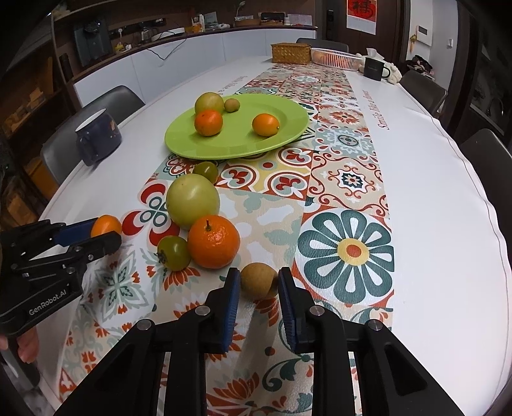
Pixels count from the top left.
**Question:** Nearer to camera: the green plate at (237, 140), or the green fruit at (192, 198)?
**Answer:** the green fruit

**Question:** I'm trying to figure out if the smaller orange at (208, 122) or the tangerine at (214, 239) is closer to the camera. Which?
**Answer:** the tangerine

